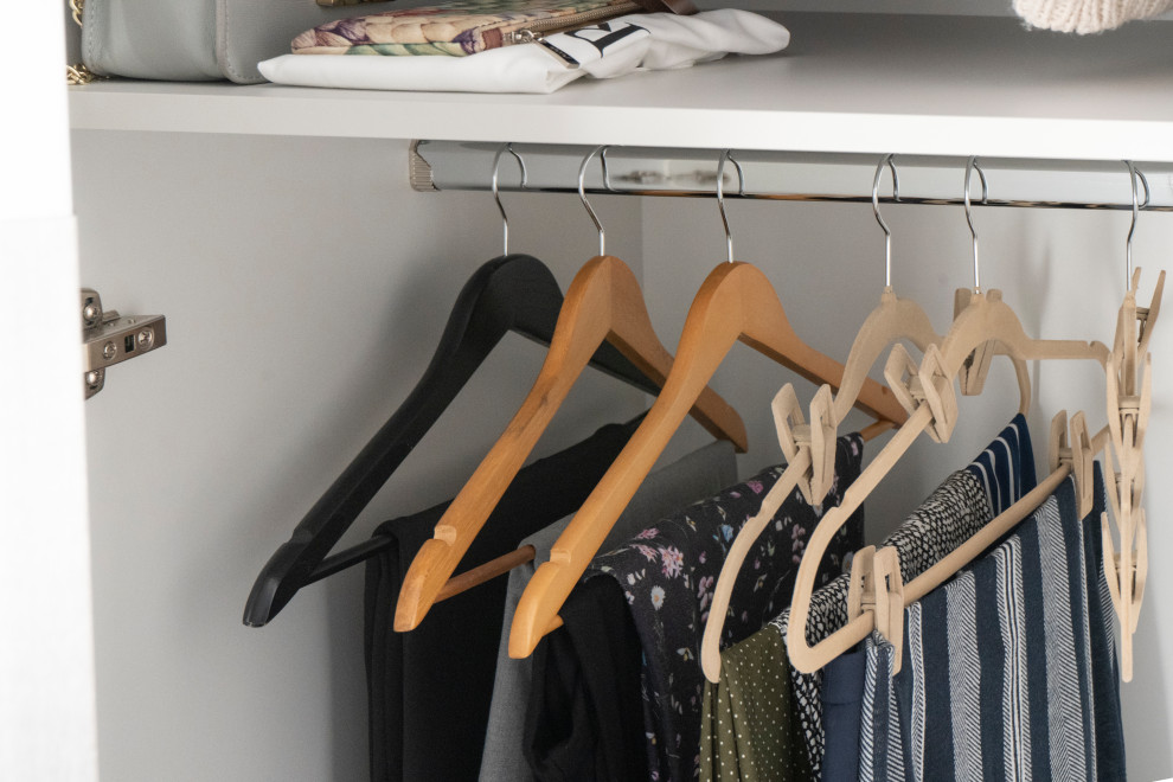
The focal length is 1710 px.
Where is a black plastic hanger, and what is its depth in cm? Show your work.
Pixel: (436, 390)
Edge pixels: (244, 621), (550, 273)
Size in the image = sqrt((550 - 244)^2 + (621 - 273)^2) = 463 px
Actual size: about 26.7 cm
Depth = focal length * actual size / size in the image = 1710 * 26.7 / 463 = 98.6 cm
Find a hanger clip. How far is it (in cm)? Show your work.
Pixel: (879, 595)
Edge pixels: (867, 546), (898, 672)
Size in the image = sqrt((898 - 867)^2 + (672 - 546)^2) = 130 px
Actual size: about 6.6 cm
Depth = focal length * actual size / size in the image = 1710 * 6.6 / 130 = 86.8 cm
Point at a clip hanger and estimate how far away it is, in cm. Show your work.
Pixel: (1129, 462)
Edge pixels: (1122, 675), (1129, 231)
Size in the image = sqrt((1129 - 1122)^2 + (675 - 231)^2) = 444 px
Actual size: about 25.1 cm
Depth = focal length * actual size / size in the image = 1710 * 25.1 / 444 = 96.7 cm
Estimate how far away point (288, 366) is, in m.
0.986
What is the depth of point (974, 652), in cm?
91.1
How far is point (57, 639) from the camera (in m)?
0.606
